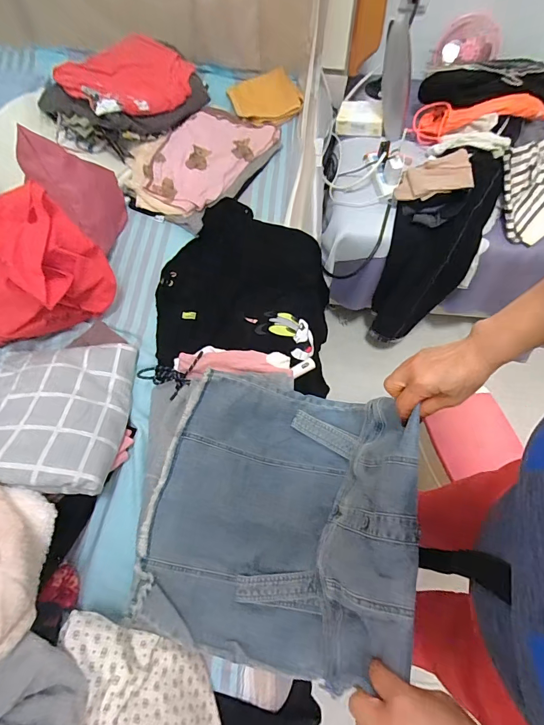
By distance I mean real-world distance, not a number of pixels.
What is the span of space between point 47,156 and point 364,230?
30.94 inches

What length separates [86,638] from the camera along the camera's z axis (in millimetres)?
487

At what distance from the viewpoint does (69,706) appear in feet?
1.403

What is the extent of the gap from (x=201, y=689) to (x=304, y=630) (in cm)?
17.6

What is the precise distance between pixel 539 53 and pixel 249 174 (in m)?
1.066

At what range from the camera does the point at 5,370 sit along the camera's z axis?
0.725 metres

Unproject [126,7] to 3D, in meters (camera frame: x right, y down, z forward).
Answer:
(-0.429, -1.048, 1.115)

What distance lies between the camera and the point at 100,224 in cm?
85.8

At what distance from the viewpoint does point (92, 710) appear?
0.464m

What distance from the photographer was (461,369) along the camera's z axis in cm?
43.4

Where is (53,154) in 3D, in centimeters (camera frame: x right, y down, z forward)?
(-45.6, -43.4, 78.9)

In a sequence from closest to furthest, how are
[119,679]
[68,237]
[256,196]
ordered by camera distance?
[119,679] → [68,237] → [256,196]

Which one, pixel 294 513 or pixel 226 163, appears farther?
pixel 226 163

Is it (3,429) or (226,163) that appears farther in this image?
(226,163)

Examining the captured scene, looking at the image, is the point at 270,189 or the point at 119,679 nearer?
the point at 119,679

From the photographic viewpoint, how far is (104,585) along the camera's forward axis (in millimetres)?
623

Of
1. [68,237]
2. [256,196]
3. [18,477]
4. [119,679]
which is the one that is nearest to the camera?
[119,679]

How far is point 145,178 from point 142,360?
1.606 feet

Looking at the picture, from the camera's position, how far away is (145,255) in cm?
91.9

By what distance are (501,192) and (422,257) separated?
244mm

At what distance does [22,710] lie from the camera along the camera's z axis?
1.419 feet

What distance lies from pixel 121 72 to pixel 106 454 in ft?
3.294

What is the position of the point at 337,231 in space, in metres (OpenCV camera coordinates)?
(0.190, -0.378, 1.094)
